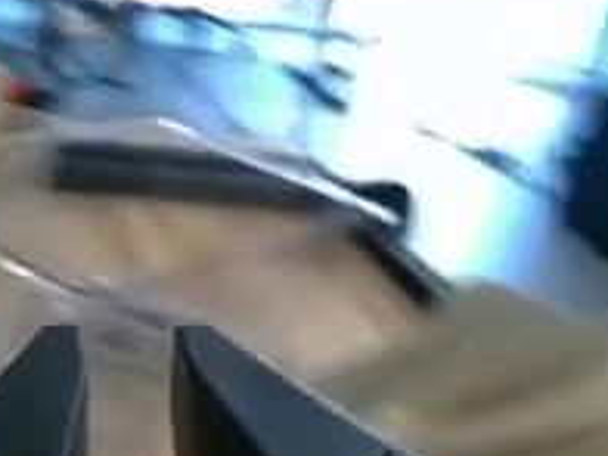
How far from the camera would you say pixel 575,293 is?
3.29 meters
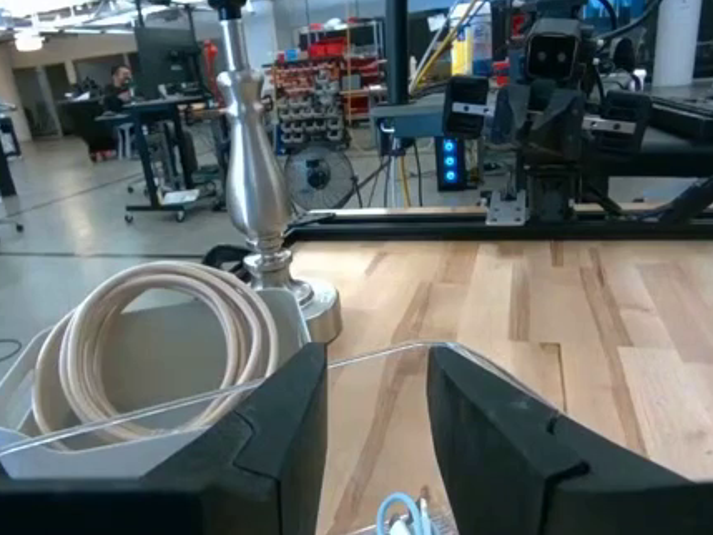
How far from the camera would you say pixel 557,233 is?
0.63 meters
